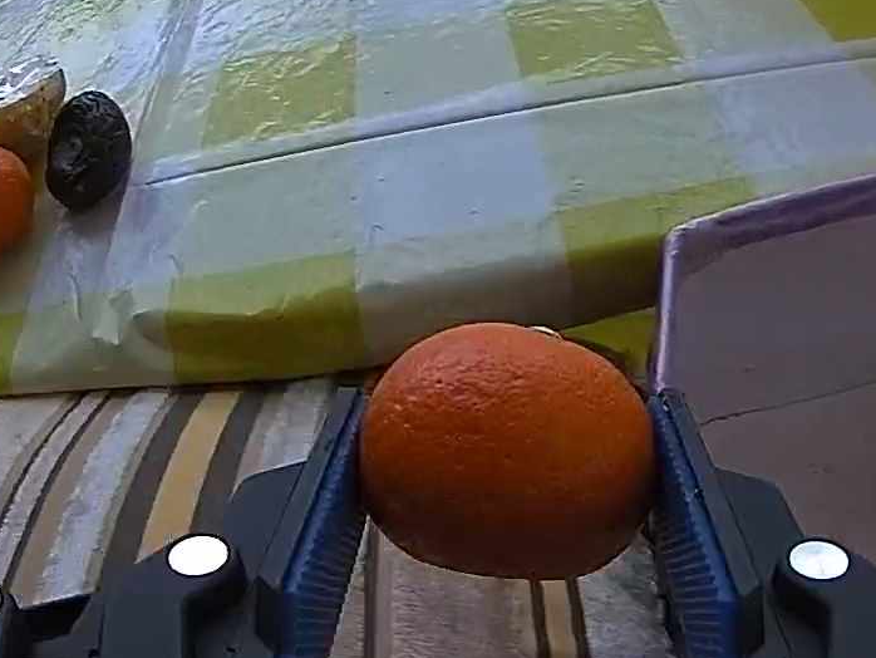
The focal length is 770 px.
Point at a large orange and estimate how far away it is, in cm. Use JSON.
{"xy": [508, 466], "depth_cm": 9.6}
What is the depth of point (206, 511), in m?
0.160
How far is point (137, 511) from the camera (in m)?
0.156
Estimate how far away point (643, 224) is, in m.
0.208
